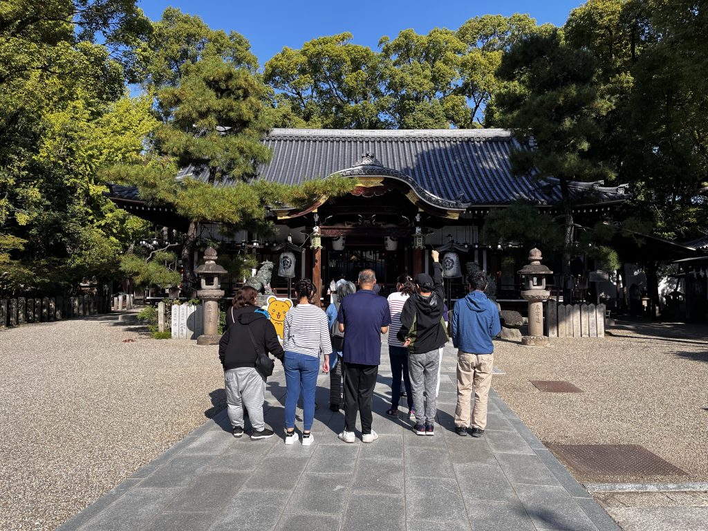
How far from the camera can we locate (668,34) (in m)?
13.0

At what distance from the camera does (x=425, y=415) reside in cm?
452

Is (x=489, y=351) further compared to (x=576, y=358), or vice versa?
(x=576, y=358)

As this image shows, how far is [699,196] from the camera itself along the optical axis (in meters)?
18.7

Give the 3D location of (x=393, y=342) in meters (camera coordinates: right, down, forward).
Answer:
(0.43, 0.84, 4.99)

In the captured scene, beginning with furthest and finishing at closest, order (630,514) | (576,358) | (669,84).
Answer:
(669,84) → (576,358) → (630,514)

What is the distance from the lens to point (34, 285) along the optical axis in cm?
1650

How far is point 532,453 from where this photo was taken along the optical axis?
4.06 m

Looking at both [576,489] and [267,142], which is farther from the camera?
[267,142]

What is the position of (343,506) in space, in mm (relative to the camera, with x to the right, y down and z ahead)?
(-72, 1619, 3072)

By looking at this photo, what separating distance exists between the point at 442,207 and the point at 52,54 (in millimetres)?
12221

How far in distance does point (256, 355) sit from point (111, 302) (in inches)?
897

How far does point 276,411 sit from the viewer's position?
5457 mm

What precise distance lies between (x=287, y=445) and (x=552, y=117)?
37.6 ft

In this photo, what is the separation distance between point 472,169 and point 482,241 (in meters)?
6.81

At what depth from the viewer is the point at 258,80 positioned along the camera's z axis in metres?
13.0

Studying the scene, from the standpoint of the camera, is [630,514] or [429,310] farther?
[429,310]

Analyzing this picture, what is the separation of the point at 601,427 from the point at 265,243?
13248mm

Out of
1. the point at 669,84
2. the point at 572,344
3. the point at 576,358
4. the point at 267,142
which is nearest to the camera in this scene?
the point at 576,358

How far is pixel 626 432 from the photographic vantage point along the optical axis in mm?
4871

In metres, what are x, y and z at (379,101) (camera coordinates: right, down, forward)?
(1.60, -10.44, 29.06)

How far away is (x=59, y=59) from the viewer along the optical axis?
13.2m

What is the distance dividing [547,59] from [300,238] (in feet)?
31.5
